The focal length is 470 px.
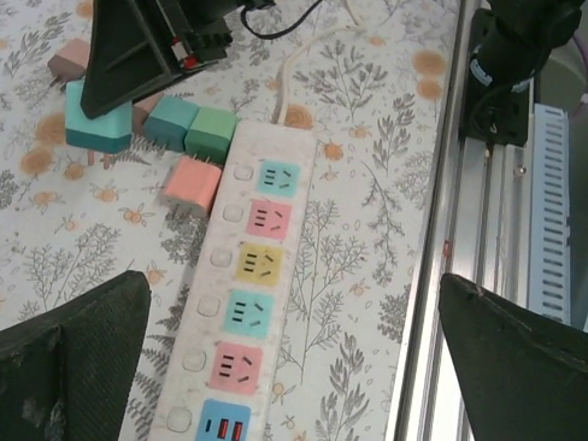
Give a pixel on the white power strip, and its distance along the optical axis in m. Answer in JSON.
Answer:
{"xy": [239, 294], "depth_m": 0.371}

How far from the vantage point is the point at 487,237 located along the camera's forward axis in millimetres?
445

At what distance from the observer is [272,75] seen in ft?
1.700

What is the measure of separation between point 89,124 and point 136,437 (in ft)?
0.763

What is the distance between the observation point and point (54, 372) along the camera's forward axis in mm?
92

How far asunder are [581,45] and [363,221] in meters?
0.368

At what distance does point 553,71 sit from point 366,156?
266 mm

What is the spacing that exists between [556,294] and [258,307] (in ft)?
0.879

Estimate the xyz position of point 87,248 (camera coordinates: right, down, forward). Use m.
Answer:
(-0.182, 0.025, 0.411)

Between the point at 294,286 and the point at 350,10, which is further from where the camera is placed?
the point at 350,10

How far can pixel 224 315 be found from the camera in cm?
36.2

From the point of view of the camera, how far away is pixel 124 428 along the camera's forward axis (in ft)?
1.142

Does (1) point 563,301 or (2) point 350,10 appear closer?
(1) point 563,301

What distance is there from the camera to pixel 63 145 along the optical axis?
459 mm

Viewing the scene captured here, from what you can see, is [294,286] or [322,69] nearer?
[294,286]

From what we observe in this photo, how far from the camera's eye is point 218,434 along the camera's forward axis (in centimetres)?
32.3

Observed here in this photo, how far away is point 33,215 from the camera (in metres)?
0.422

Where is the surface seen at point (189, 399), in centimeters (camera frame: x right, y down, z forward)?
(-7.4, 12.7, 33.3)
